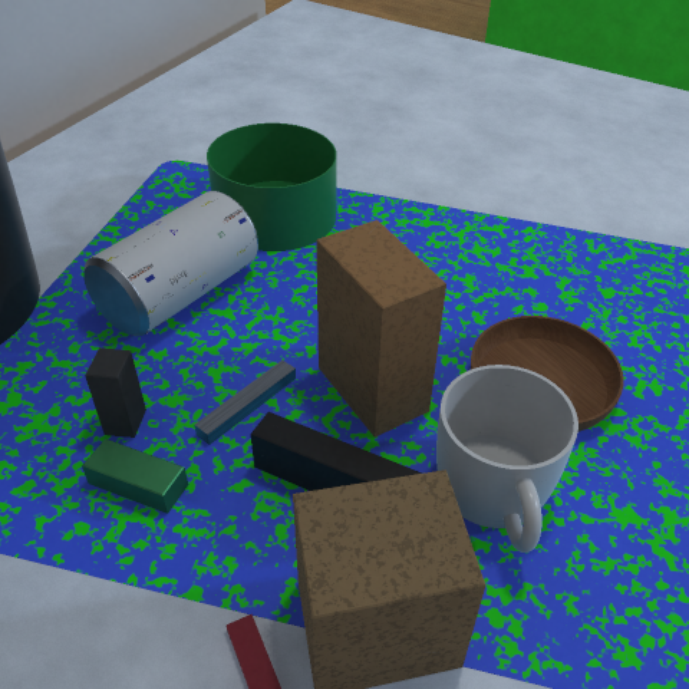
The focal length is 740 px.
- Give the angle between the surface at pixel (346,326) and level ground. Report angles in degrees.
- Approx. 90 degrees
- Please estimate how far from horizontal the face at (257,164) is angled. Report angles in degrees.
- Approx. 90 degrees
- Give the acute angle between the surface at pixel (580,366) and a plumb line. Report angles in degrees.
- Approx. 90 degrees
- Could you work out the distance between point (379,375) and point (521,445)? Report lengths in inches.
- Approx. 4.4 inches
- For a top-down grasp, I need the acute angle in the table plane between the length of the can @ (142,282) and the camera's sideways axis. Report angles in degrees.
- Approx. 52 degrees
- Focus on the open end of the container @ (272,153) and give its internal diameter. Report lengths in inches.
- Approx. 4.3 inches
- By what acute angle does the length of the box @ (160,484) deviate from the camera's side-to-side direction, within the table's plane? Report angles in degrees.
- Approx. 23 degrees
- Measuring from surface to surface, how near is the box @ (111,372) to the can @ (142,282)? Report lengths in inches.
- Approx. 2.2 inches
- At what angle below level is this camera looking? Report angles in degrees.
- Approx. 44 degrees
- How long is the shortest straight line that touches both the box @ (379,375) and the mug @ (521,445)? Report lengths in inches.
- Approx. 1.2 inches
